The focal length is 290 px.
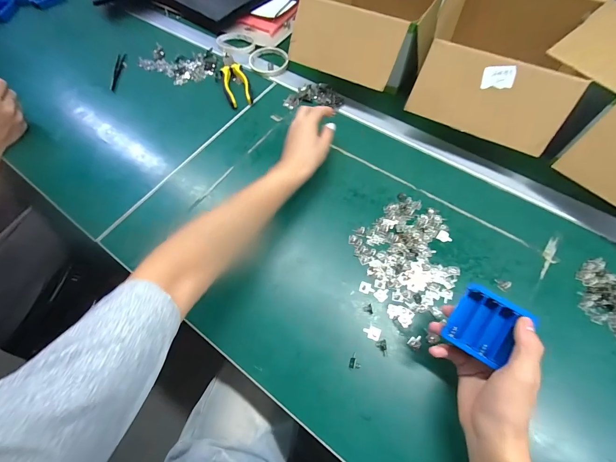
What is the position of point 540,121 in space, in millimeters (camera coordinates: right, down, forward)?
(329, -155, 415)

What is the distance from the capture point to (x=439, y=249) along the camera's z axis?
430 millimetres

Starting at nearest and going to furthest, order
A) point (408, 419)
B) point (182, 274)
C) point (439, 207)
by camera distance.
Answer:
point (182, 274)
point (408, 419)
point (439, 207)

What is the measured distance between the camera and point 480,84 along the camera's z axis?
1.434 ft

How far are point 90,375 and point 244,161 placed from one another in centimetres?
39.5

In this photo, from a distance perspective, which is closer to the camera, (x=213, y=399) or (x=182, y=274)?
(x=182, y=274)

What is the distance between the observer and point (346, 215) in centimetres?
46.0

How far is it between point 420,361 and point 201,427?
1.137 feet

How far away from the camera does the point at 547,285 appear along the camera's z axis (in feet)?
1.32

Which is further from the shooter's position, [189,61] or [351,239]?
[189,61]

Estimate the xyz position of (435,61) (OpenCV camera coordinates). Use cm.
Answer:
(19.5, -25.8, 44.8)

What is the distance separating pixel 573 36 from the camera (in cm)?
41.1

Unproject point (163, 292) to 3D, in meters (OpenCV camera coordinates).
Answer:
(-0.138, 0.059, 0.281)

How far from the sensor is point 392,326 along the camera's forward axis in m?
0.38

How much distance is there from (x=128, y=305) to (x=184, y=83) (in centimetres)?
54.2

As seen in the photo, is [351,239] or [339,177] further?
[339,177]

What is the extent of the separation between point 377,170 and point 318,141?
111mm

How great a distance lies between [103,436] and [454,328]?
316 millimetres

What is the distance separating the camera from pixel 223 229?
34.1 centimetres

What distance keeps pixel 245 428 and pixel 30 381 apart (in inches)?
12.40

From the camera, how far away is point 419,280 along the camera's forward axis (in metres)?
0.41

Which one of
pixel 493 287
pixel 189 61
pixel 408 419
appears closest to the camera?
pixel 408 419

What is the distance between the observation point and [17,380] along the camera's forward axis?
184 millimetres
